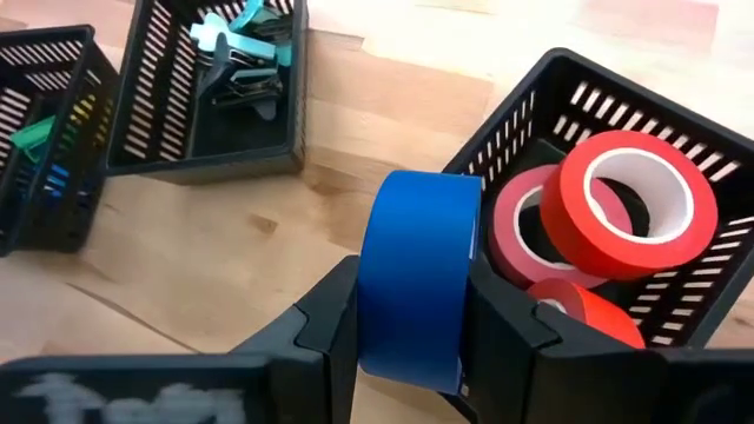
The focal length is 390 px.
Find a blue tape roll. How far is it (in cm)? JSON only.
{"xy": [420, 240], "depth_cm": 8.7}
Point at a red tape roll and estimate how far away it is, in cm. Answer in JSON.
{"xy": [580, 304], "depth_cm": 14.5}
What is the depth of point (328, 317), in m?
0.069
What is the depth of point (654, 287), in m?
0.180
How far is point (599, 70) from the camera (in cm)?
17.1
